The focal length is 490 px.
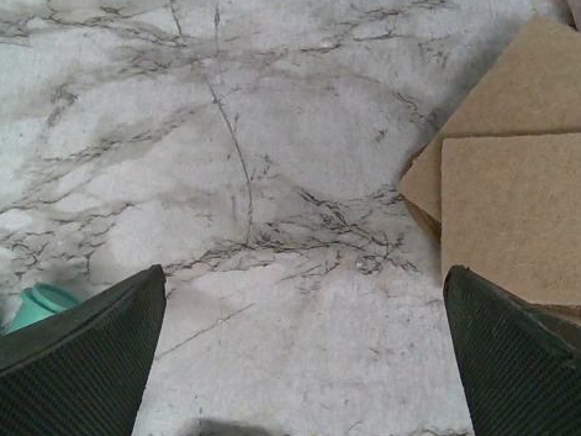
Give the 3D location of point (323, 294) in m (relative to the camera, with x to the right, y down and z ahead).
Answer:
(0.021, 0.048, 0.303)

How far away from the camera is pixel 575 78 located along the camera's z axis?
11.57 inches

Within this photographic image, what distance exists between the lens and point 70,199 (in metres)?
0.318

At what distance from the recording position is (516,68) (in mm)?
304

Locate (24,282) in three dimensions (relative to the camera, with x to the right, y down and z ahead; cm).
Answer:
(-16.2, 3.9, 30.1)

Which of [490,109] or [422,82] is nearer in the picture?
[490,109]

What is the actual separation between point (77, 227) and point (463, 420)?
0.266 meters

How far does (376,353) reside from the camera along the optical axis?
0.293 metres

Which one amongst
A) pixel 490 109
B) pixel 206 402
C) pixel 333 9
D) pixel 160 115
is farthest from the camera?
pixel 333 9

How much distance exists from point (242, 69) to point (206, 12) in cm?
5.6

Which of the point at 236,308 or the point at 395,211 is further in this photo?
the point at 395,211

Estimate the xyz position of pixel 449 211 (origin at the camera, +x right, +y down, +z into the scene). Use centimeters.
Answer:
(9.7, -0.4, 29.1)

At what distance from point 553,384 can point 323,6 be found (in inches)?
13.66

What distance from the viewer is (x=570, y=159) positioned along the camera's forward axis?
0.275 m

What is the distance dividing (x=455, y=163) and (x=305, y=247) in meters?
0.107

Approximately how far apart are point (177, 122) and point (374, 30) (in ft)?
0.534

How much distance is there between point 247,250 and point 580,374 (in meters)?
0.250

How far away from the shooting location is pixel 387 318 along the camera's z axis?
0.300 m

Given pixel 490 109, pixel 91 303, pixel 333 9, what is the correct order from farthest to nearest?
pixel 333 9, pixel 490 109, pixel 91 303

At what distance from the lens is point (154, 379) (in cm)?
28.6

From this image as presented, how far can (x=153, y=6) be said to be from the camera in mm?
365

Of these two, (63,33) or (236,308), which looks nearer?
(236,308)

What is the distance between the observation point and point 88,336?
10.1cm
